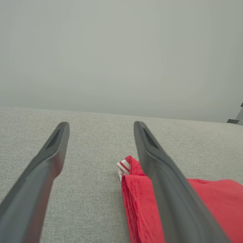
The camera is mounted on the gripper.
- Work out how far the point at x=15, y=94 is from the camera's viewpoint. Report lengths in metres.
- Around 0.635 metres
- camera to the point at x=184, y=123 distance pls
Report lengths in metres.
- Around 0.565 metres
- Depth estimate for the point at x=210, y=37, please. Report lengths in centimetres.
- Around 66.7 centimetres
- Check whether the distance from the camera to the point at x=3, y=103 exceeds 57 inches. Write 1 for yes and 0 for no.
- 0
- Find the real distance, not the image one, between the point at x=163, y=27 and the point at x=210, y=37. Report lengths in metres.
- Around 0.194 metres
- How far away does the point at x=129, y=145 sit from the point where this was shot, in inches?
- Around 14.4 inches
